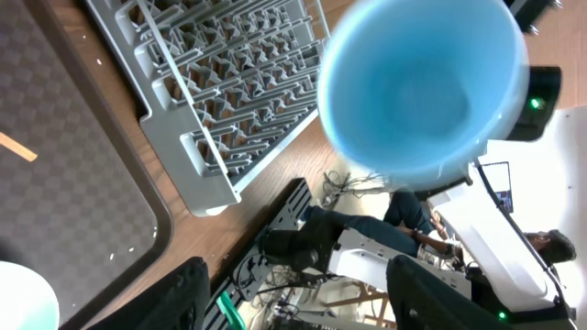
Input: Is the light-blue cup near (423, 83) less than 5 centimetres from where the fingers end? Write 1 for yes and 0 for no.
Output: 0
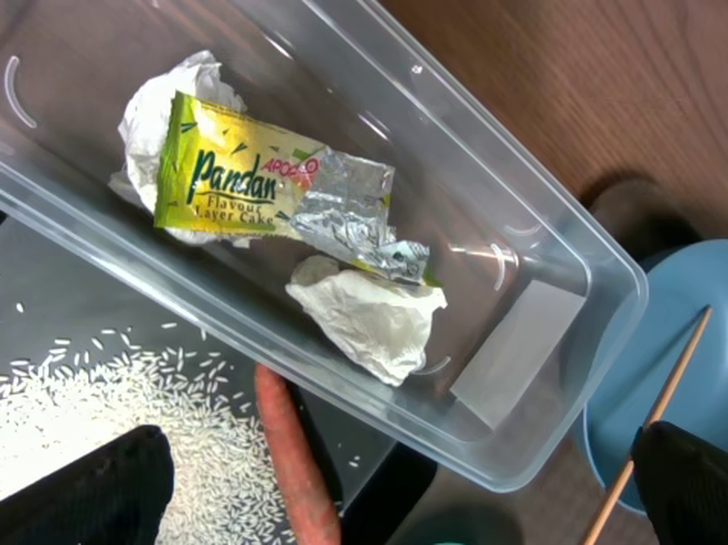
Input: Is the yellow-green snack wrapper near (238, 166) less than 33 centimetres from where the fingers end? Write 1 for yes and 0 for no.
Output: 1
